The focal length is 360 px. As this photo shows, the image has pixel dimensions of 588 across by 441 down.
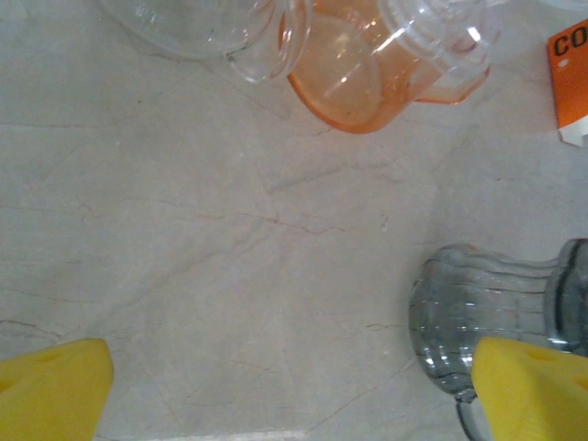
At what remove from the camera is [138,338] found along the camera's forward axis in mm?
173

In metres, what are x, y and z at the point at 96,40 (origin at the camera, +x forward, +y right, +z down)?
(0.182, -0.098, -0.092)

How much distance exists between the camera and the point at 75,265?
0.165 meters

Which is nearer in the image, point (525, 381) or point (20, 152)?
point (525, 381)

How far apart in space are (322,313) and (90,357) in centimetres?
16.0

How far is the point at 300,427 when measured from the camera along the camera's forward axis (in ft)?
0.684

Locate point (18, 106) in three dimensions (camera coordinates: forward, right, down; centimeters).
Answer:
(16.2, -12.3, -5.2)

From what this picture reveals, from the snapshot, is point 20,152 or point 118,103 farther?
point 118,103

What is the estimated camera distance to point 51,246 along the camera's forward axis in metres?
0.161

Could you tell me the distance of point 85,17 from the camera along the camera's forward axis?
0.181 metres

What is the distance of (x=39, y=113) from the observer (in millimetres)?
165

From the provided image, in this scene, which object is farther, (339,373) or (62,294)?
(339,373)

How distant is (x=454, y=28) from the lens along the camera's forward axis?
176mm

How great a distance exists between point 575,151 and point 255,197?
43.2 cm

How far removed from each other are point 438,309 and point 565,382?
0.172m

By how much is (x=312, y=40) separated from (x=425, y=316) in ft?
0.667

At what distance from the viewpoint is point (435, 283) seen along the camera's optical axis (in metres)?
0.239

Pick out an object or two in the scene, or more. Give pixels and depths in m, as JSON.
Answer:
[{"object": "dripper", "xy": [354, 78], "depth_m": 0.264}]
